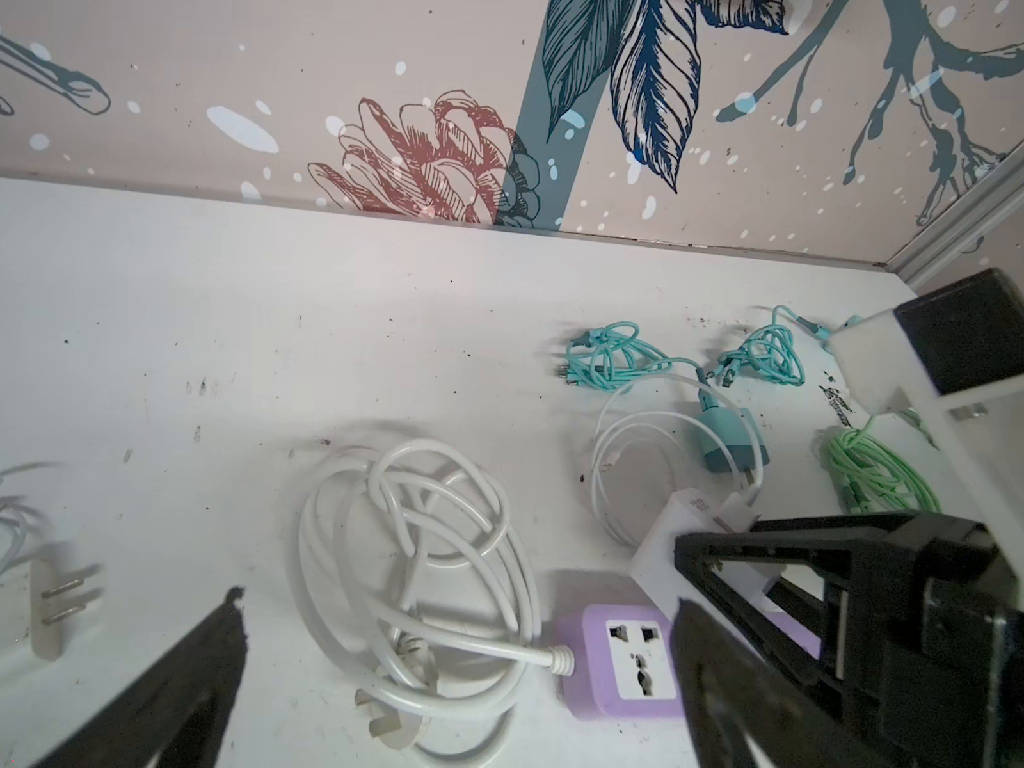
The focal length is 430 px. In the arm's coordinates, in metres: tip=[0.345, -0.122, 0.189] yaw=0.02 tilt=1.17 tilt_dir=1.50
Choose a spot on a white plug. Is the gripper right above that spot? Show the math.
White plug: at (670, 537)
Going straight down, the gripper lands at: (392, 693)
Error right in the image ≈ 0.129 m
Error up in the image ≈ 0.057 m
Image right, in the arm's axes = (cos(yaw), sin(yaw)) = (cos(0.02), sin(0.02)) = (1.000, 0.020)
Image up, in the arm's axes = (-sin(yaw), cos(yaw)) = (-0.020, 1.000)
Move = error right * image right + error up * image up = 0.129 * (1.000, 0.020) + 0.057 * (-0.020, 1.000) = (0.128, 0.060) m
New position = tip + move = (0.345, -0.122) + (0.128, 0.060) = (0.473, -0.062) m
Distance to move = sqrt(0.128^2 + 0.060^2) = 0.141 m
Lined up (within 0.02 m)? 0.141 >= 0.02, so no
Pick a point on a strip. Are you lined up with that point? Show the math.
Strip: at (621, 665)
Going straight down, the gripper lands at: (392, 693)
Error right in the image ≈ 0.118 m
Error up in the image ≈ 0.013 m
Image right, in the arm's axes = (cos(yaw), sin(yaw)) = (cos(0.02), sin(0.02)) = (1.000, 0.020)
Image up, in the arm's axes = (-sin(yaw), cos(yaw)) = (-0.020, 1.000)
Move = error right * image right + error up * image up = 0.118 * (1.000, 0.020) + 0.013 * (-0.020, 1.000) = (0.118, 0.015) m
New position = tip + move = (0.345, -0.122) + (0.118, 0.015) = (0.463, -0.107) m
Distance to move = sqrt(0.118^2 + 0.015^2) = 0.119 m
Lined up (within 0.02 m)? 0.119 >= 0.02, so no
